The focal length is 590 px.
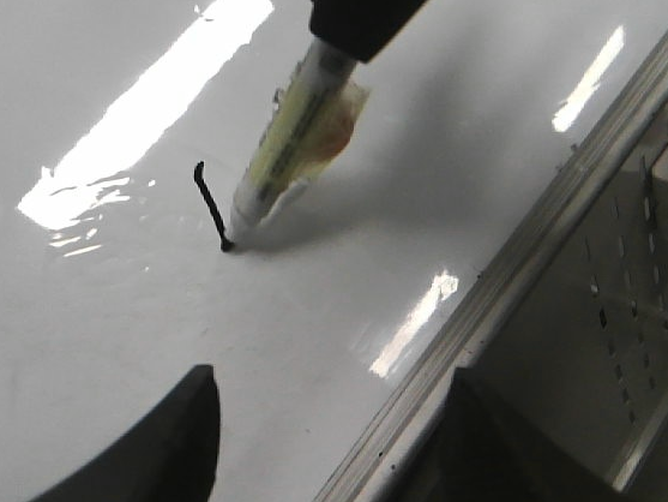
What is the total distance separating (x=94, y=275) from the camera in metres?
0.23

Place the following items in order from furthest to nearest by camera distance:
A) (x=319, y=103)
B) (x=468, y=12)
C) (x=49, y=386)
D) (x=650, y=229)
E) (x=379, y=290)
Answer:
(x=650, y=229) > (x=468, y=12) > (x=379, y=290) > (x=49, y=386) > (x=319, y=103)

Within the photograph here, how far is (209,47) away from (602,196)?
7.45 inches

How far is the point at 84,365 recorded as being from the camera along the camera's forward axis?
222mm

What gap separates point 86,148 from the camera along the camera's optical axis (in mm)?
239

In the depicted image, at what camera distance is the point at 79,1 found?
25.0 cm

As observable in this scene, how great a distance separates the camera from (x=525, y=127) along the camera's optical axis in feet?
0.90

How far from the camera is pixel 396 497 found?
0.23 m

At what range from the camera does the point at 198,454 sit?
0.10 m

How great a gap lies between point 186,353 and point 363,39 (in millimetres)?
133

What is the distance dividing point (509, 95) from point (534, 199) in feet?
0.17

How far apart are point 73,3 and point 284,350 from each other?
6.70 inches

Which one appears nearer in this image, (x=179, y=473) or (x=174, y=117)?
(x=179, y=473)

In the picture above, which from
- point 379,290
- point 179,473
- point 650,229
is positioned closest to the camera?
point 179,473

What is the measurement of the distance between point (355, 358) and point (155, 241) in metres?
0.09

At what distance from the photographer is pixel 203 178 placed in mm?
245

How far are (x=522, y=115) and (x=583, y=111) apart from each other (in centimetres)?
3.1

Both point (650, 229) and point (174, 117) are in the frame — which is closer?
point (174, 117)

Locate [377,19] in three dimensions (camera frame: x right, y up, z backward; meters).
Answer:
(0.012, 0.066, -0.168)

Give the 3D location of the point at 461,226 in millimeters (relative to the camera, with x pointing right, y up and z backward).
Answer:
(56, 11, -258)

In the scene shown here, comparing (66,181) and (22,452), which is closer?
(22,452)

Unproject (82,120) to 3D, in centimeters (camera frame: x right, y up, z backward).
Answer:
(-10.2, 5.3, -24.1)

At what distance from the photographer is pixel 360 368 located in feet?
0.78
